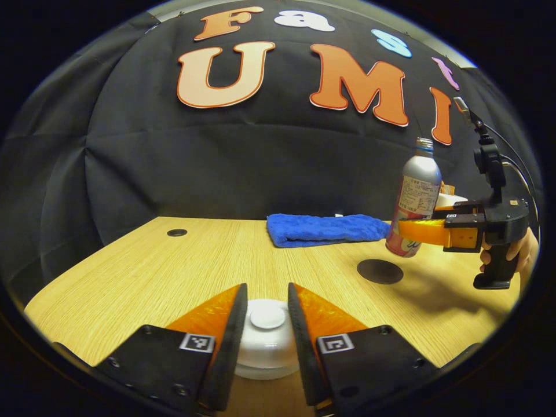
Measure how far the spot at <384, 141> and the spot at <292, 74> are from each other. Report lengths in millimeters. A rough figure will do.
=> About 370 mm.
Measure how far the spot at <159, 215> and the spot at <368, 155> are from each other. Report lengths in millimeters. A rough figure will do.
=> About 730 mm.
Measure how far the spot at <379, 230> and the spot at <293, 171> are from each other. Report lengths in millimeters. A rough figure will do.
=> About 307 mm.
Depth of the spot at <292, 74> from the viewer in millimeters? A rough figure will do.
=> About 411 mm.
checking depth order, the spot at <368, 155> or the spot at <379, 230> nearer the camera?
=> The spot at <379, 230>.
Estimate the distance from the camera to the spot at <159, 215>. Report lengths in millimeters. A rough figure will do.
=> About 547 mm.
